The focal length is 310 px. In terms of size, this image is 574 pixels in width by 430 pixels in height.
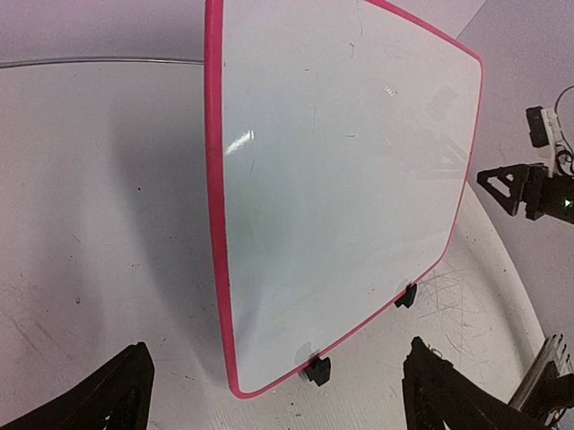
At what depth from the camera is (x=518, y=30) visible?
48.1cm

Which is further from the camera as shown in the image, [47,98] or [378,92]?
[47,98]

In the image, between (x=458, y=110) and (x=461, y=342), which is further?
(x=461, y=342)

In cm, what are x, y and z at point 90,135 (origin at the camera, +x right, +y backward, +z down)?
(-22.7, -31.1, -8.9)

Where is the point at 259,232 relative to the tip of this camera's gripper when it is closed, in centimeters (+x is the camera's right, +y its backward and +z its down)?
(-1.0, -5.9, -4.0)

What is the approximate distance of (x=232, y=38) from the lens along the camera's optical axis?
4.19 inches

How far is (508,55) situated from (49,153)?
903 millimetres

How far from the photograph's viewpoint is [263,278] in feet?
0.55

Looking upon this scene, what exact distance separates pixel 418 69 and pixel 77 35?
0.51 metres

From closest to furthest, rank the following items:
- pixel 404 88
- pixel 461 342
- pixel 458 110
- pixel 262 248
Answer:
pixel 262 248
pixel 404 88
pixel 458 110
pixel 461 342

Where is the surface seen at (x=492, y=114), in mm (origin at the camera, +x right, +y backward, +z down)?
(520, -594, -232)

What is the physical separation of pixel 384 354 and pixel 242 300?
230 mm

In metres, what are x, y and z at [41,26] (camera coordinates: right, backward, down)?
(-0.384, -0.326, -0.296)

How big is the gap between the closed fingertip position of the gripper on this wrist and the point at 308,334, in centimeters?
14.0

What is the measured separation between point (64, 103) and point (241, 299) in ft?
1.19

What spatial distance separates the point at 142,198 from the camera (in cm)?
29.9

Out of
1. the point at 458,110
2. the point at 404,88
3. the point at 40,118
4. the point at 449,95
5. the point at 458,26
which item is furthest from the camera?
the point at 458,26

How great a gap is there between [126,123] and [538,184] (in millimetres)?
521

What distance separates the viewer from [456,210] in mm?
348

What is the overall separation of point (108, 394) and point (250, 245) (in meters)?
0.10

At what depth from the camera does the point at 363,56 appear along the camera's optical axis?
0.15 metres

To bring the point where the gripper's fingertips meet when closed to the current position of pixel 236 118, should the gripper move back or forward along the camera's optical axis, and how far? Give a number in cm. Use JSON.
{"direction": "forward", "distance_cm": 2.8}

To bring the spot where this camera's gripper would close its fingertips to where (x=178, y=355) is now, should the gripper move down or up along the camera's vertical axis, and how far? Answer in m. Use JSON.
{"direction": "down", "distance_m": 0.073}

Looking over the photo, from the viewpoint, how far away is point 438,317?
0.37m

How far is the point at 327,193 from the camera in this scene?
175mm

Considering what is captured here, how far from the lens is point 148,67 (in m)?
0.42

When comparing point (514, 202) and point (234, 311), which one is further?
point (514, 202)
